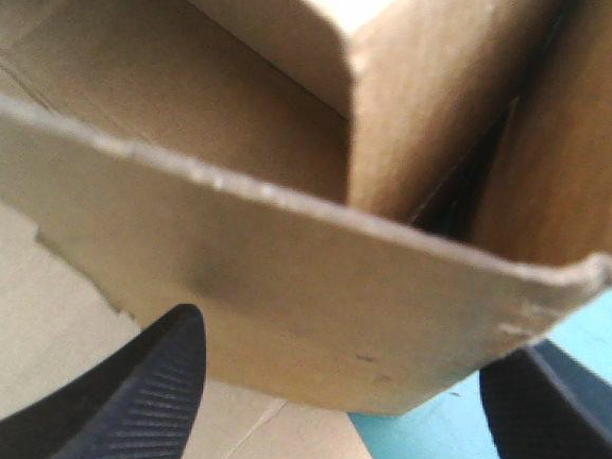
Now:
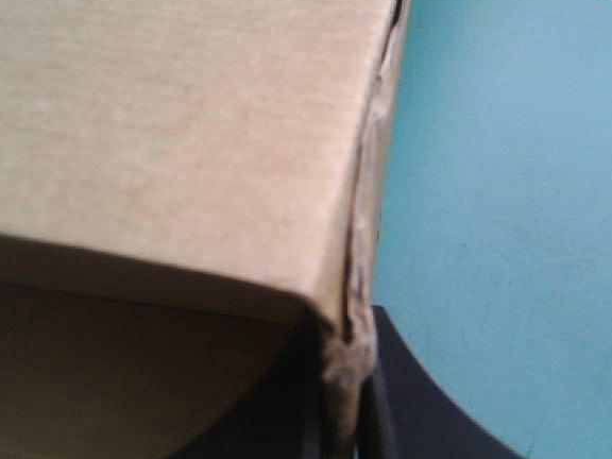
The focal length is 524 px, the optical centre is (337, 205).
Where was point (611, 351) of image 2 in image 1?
out of view
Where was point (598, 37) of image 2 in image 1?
out of view
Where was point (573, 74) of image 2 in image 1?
out of view
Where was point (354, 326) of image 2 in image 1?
moved
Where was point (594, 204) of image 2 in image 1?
out of view
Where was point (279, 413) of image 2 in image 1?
on the gripper
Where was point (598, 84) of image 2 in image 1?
out of view
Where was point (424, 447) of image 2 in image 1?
on the gripper
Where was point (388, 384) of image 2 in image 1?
on the gripper
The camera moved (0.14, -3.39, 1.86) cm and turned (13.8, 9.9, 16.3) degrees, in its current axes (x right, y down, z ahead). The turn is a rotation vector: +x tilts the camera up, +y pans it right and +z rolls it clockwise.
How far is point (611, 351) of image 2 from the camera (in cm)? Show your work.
Same point in image 1: out of view, so can't triangulate
Depth by eye ~ 25.6 cm
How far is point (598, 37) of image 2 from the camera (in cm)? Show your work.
Same point in image 1: out of view, so can't triangulate
Depth by eye ~ 41.4 cm
